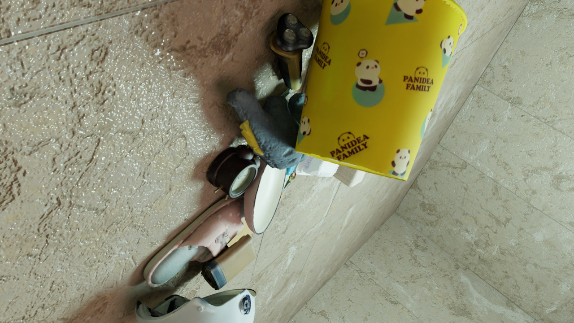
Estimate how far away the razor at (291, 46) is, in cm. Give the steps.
Opposite edges: (286, 13), (296, 89)
Actual size across the view ≈ 12.6 cm
Size in pixels = √((296 - 286)² + (89 - 13)²) = 77 px
Focal length ≈ 410 px
Distance = focal length × actual size / size in pixels = 410 × 12.6 / 77 = 67.1 cm
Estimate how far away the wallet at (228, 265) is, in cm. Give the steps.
Opposite edges: (205, 280), (252, 244)
Actual size across the view ≈ 12.8 cm
Size in pixels = √((252 - 205)² + (280 - 244)²) = 59 px
Distance = focal length × actual size / size in pixels = 410 × 12.8 / 59 = 88.9 cm
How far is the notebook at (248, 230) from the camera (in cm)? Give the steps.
Opposite edges: (284, 188), (227, 246)
Actual size across the view ≈ 20.3 cm
Size in pixels = √((284 - 227)² + (246 - 188)²) = 81 px
Distance = focal length × actual size / size in pixels = 410 × 20.3 / 81 = 102.8 cm
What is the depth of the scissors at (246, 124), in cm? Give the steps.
Opposite edges: (287, 88), (244, 137)
Actual size across the view ≈ 11.9 cm
Size in pixels = √((287 - 244)² + (137 - 88)²) = 65 px
Distance = focal length × actual size / size in pixels = 410 × 11.9 / 65 = 75.1 cm
